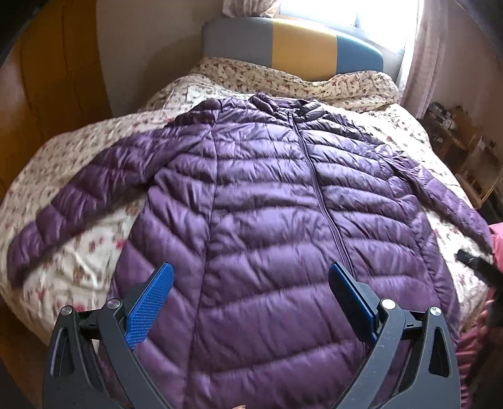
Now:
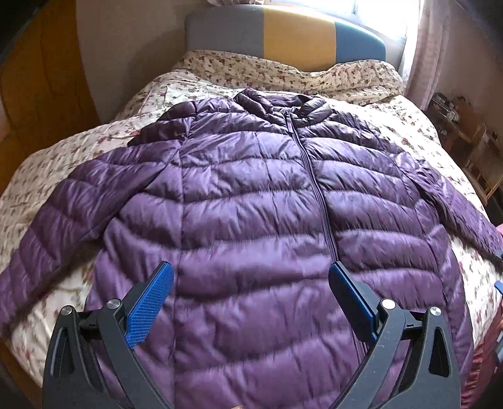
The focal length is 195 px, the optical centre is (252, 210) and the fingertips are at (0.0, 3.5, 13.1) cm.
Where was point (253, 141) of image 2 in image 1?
[264, 129]
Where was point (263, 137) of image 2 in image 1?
[271, 127]
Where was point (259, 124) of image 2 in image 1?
[268, 118]
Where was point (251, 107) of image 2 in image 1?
[262, 107]
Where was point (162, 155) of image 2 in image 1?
[199, 132]
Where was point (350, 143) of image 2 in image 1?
[338, 135]
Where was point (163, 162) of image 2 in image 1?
[199, 135]
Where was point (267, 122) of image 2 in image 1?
[273, 117]
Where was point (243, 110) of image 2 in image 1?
[256, 108]
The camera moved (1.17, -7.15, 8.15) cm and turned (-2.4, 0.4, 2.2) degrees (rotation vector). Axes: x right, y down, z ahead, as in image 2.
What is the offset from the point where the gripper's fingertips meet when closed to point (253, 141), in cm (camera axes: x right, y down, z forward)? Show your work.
Match in image 1: (264, 129)
Lens distortion: too large to triangulate
Depth by eye ~ 24.4 cm
Right of the camera ~ 0.2 cm
Down from the camera ~ -9.0 cm
Offset = (right, down, depth) - fingertips = (0.2, -9.0, 24.4) - (0.0, 3.5, 13.1) = (0.2, -12.5, 11.3) cm
Would closing now pinch that exact spot? no
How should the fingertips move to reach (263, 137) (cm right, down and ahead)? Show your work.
Match in image 1: (271, 127)
Lens distortion: too large to triangulate
Depth by eye ~ 25.2 cm
Right of the camera ~ 1.4 cm
Down from the camera ~ -9.9 cm
Offset = (right, down, depth) - fingertips = (1.4, -9.9, 25.2) - (0.0, 3.5, 13.1) = (1.4, -13.4, 12.1) cm
Would closing now pinch that exact spot? no
